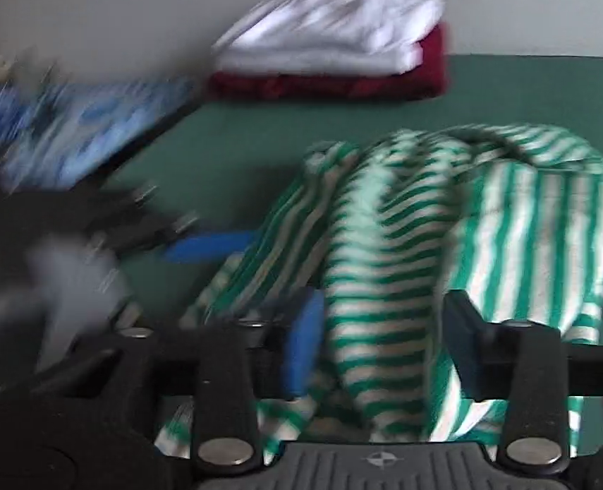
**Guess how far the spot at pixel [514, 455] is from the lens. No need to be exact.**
Looks like 0.06 m.

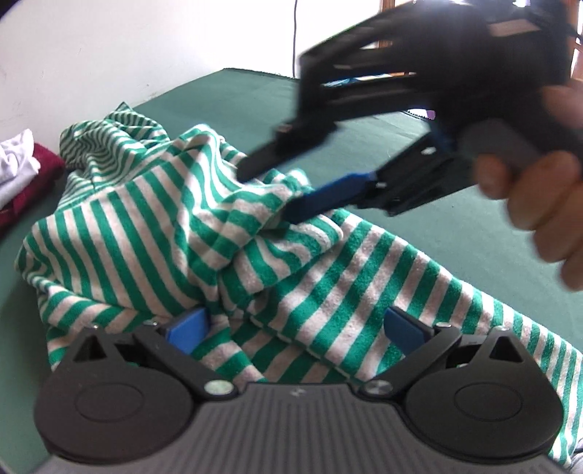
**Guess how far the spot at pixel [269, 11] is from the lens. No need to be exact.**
Looks like 0.57 m.

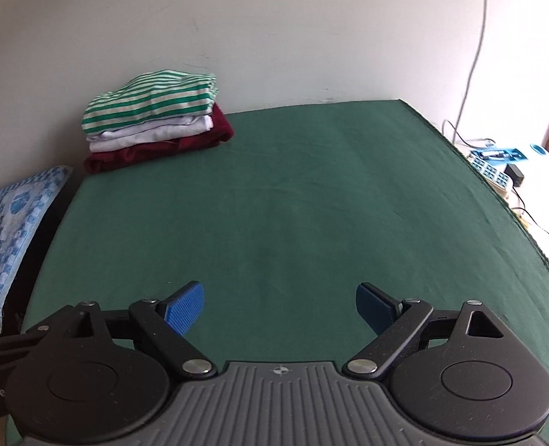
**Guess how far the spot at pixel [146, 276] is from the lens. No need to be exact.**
Looks like 0.32 m.

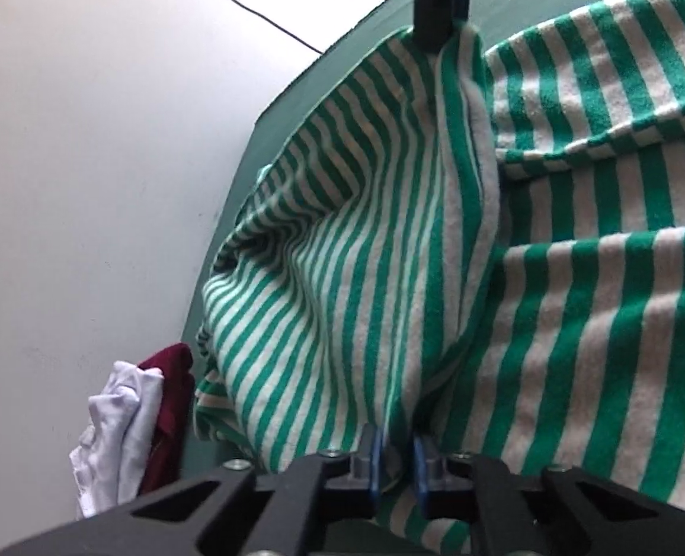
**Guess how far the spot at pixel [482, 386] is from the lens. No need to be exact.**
Looks like 0.14 m.

